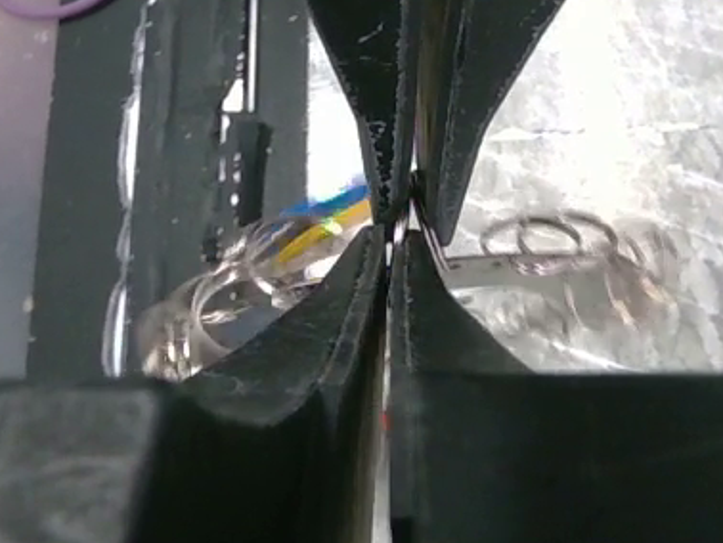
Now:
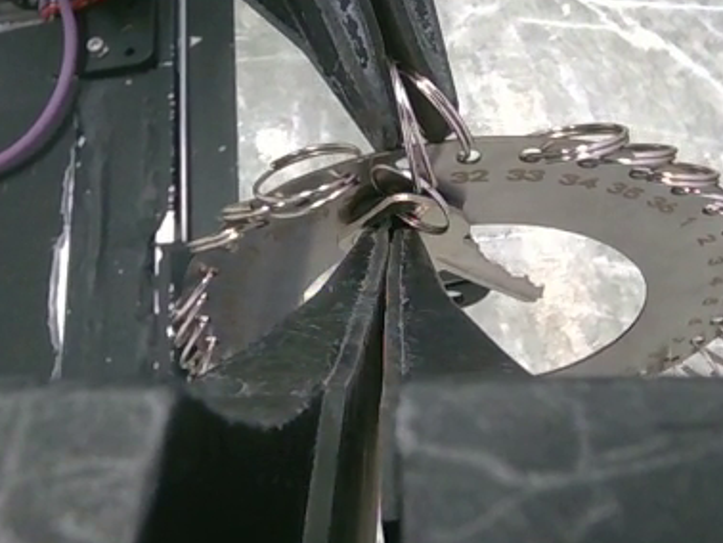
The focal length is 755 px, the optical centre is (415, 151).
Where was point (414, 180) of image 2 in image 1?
moved
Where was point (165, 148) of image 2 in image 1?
[235, 13]
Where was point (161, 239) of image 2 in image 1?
[229, 107]
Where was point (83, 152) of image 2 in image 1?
[153, 11]
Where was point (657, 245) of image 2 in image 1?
moved
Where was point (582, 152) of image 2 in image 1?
moved
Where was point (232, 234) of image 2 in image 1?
moved
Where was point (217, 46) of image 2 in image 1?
out of view
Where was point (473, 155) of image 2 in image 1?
moved
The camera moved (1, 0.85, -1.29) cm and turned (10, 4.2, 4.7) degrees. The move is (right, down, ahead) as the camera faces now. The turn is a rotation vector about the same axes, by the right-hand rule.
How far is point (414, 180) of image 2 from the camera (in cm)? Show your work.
Same point in image 1: it moved, so can't triangulate
Depth: about 14.0 cm
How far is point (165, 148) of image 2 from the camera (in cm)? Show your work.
Same point in image 1: (235, 13)
Lens distortion: small
With the camera's turn undone = (235, 13) rotated by (-10, -4.2, -4.7) degrees = (173, 162)
Shift in y = 162 - 148 = 14 px
Pixels from centre = 162 - 151 = 11 px
Depth = (focal length * move down - pixels from centre * move ahead) / shift = (755 * 0.85 - 11 * (-1.29)) / 14 = (641.75 - (-14.19)) / 14 = 655.94 / 14 = 46.9 cm
